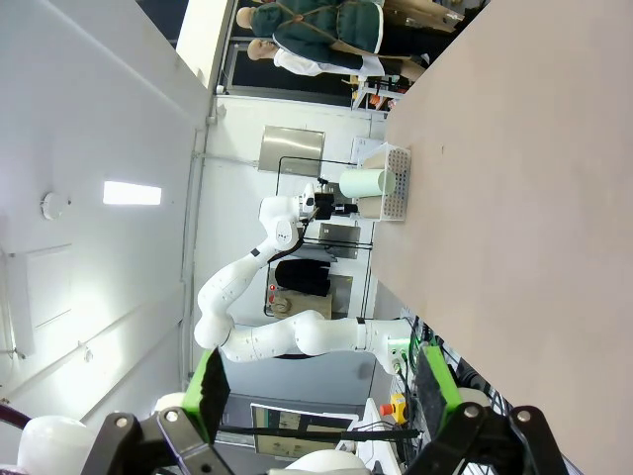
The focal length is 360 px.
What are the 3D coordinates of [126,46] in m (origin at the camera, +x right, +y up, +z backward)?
(-1.323, 1.410, -1.953)

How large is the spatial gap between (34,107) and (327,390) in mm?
4054

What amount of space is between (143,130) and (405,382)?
271.8 centimetres

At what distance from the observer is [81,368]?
2.016 meters

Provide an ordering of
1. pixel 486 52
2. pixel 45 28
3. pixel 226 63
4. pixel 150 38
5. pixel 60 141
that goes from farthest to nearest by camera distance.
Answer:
pixel 226 63 > pixel 150 38 > pixel 60 141 > pixel 45 28 > pixel 486 52

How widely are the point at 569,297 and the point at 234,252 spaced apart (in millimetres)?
4238

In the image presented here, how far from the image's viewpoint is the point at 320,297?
4.200m

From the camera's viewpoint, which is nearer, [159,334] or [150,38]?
[150,38]

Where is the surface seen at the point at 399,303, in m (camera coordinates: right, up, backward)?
(0.797, -0.519, -3.460)

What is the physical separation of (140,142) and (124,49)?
32.72 inches

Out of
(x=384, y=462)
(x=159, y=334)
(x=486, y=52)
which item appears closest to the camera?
(x=486, y=52)

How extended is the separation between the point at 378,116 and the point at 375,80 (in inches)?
51.95

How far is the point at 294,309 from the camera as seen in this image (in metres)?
4.167

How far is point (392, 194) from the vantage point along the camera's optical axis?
2.884 feet

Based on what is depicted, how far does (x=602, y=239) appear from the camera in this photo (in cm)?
25.9

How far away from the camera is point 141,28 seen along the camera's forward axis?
81.37 inches

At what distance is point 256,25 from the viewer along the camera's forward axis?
1773 millimetres

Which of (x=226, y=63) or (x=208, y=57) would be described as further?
(x=226, y=63)

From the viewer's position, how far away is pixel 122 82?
82.04 inches

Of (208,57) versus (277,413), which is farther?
(208,57)

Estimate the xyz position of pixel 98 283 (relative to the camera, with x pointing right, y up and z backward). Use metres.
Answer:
(-1.575, -0.237, -2.250)

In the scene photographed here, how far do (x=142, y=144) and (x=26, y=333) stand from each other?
1798mm

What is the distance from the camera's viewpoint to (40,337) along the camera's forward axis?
1.574 metres
